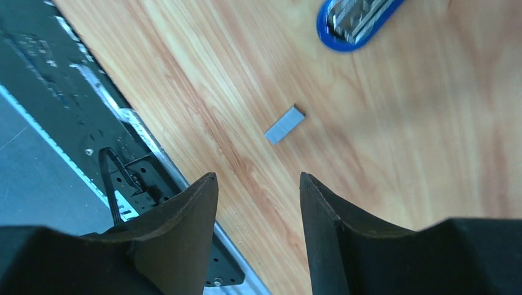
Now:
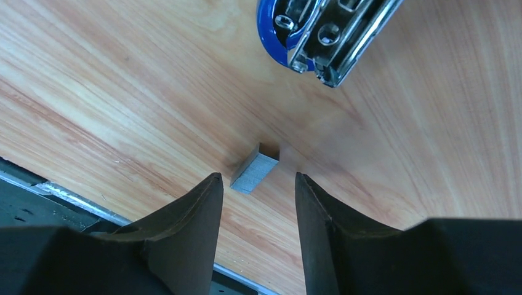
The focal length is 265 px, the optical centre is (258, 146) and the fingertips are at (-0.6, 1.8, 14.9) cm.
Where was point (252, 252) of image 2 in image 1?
[256, 219]
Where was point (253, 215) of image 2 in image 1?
[270, 173]
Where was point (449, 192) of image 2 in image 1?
[420, 179]
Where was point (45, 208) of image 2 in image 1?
[115, 132]
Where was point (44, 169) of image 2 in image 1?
[134, 97]
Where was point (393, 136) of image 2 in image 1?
[383, 115]
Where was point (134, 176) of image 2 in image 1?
[196, 116]
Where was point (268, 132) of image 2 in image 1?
[302, 96]
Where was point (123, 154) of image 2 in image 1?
[197, 95]
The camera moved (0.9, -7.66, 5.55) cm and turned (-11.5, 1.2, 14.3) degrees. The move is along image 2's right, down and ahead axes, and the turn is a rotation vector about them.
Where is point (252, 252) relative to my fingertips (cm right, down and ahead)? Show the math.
Same point in image 1: (256, 219)
Lens distortion: small
Without the rotation = (256, 219) rotated by (11.5, -1.2, -14.3) degrees = (262, 164)
Shift in y = 164 - 252 = -88 px
Pixels from centre = 164 - 146 = 18 px
Depth = (focal length * move down - pixels from centre * move ahead) / shift = (265 * (-7.66) - 18 * 5.55) / (-88) = (-2029.9 - 99.9) / (-88) = -2129.8 / (-88) = 24.2 cm
Right of the camera = (x - centre x) * depth / focal length = (252 - 258) * 24.2 / 265 = -0.5 cm
Down from the camera = (y - centre y) * depth / focal length = (252 - 146) * 24.2 / 265 = 9.7 cm
Offset = (right, down, depth) - fingertips = (-0.5, 9.7, 24.2) - (-0.6, 1.8, 14.9) = (0.1, 7.9, 9.3) cm
Between the fingers? no
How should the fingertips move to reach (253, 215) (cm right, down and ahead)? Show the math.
Same point in image 1: (270, 173)
Lens distortion: small
Without the rotation = (270, 173) rotated by (11.5, -1.2, -14.3) degrees = (264, 117)
Shift in y = 117 - 215 = -98 px
Pixels from centre = 117 - 146 = -29 px
Depth = (focal length * move down - pixels from centre * move ahead) / shift = (265 * (-7.66) - (-29) * 5.55) / (-98) = (-2029.9 - (-160.95)) / (-98) = -1868.95 / (-98) = 19.1 cm
Right of the camera = (x - centre x) * depth / focal length = (253 - 258) * 19.1 / 265 = -0.4 cm
Down from the camera = (y - centre y) * depth / focal length = (215 - 146) * 19.1 / 265 = 5.0 cm
Offset = (right, down, depth) - fingertips = (-0.4, 5.0, 19.1) - (-0.6, 1.8, 14.9) = (0.2, 3.2, 4.2) cm
Between the fingers? no
